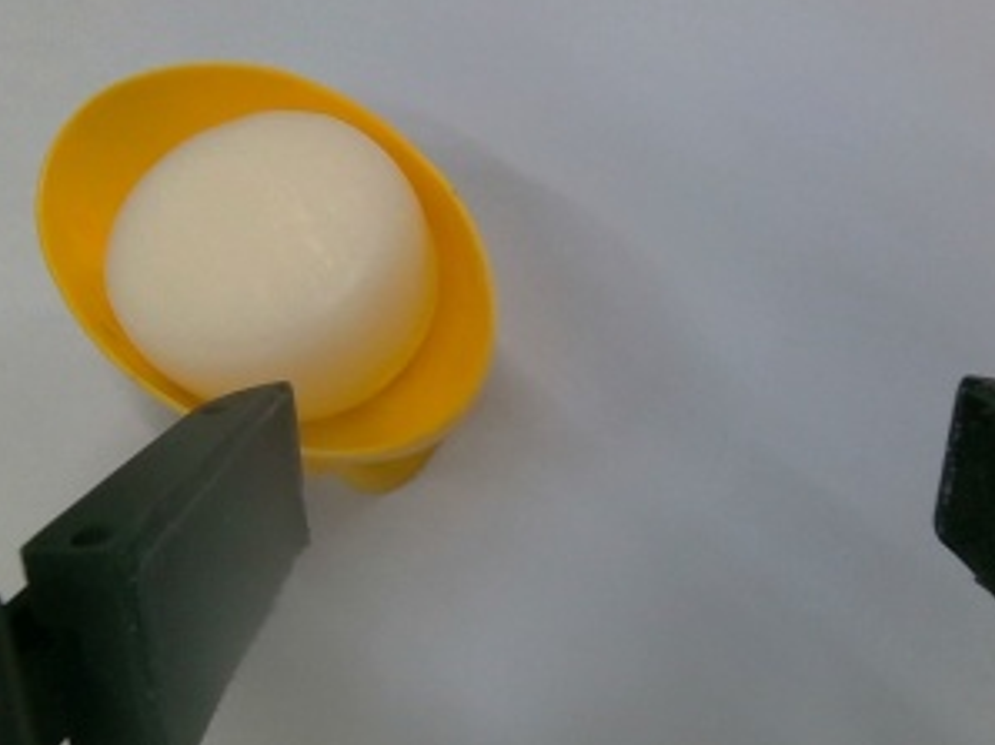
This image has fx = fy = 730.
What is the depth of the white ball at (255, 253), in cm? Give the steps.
Physical size: about 6.6 cm
Endpoints: (116, 226), (430, 288)
Size in the image = sqrt((430 - 116)^2 + (288 - 226)^2) = 320 px
Distance = focal length * physical size / size in the image = 730 * 6.6 / 320 = 15.1 cm
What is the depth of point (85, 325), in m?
0.149
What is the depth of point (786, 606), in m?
0.165
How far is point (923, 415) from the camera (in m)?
0.179
